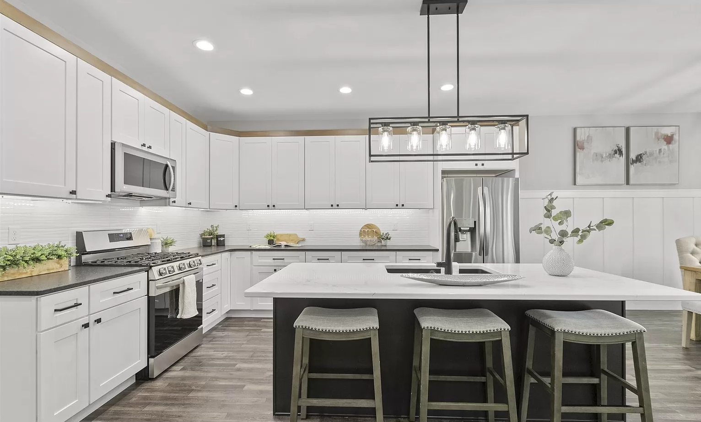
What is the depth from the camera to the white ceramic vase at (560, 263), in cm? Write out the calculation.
Edges: (542, 262), (574, 262)
Physical size across the line of sight: about 21.5 cm
Size in pixels = 574 - 542 = 32 px
Focal length: about 370 px
Distance from the camera = focal length * physical size / size in pixels = 370 * 21.5 / 32 = 248.6 cm
